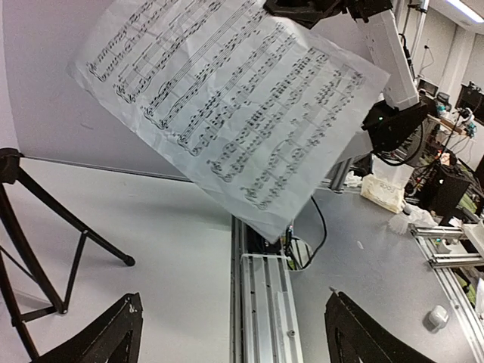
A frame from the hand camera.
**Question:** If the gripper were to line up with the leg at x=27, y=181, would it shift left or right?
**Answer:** left

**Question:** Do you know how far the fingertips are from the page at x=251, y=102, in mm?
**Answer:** 191

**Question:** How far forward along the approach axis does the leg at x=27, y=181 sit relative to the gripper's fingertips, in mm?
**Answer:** 130

